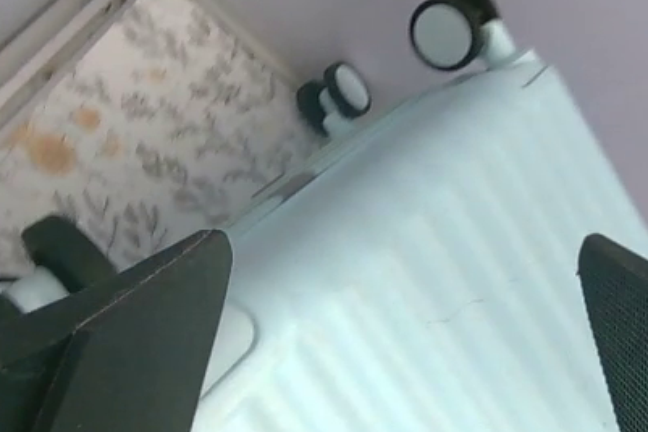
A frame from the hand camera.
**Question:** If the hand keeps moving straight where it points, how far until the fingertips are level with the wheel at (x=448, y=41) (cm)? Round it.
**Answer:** About 28 cm.

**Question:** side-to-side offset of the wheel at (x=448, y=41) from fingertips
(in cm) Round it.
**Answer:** Right by 3 cm.

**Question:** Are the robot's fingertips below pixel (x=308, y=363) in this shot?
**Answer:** No.

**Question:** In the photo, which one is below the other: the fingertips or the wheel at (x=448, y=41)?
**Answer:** The fingertips.

